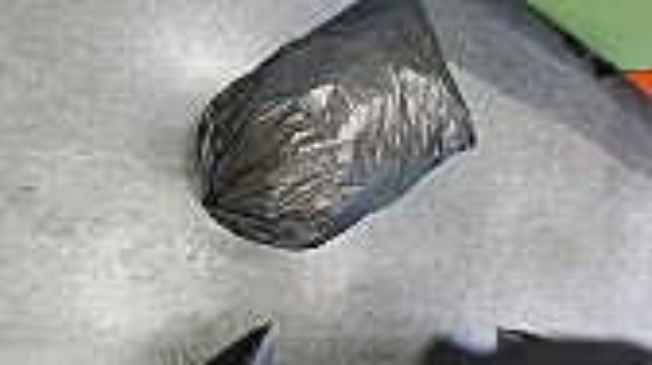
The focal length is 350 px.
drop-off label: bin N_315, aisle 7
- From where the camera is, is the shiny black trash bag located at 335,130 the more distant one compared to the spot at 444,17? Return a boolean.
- false
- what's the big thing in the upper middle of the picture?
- a black trash bag
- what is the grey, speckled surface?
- it's a hard, smooth floor.
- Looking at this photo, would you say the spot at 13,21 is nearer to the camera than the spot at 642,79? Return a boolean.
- true
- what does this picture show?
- a stuffed black plastic bag lies on a speckled grey floor, with dark shapes along the bottom edge and a bit of green and orange in the top right corner.
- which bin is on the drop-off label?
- the label says bin N_315.
